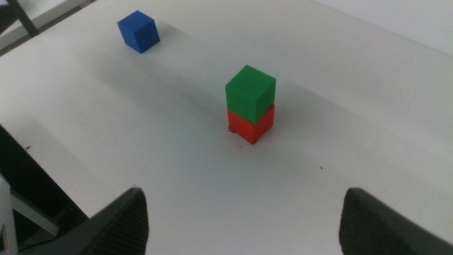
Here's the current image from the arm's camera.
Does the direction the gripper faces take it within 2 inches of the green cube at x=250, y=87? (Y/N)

Y

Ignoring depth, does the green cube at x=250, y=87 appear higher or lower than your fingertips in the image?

The green cube at x=250, y=87 is higher in the image.

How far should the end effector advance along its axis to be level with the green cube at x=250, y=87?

Roughly 308 millimetres ahead of the tips.

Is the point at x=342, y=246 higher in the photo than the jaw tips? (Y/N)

N.

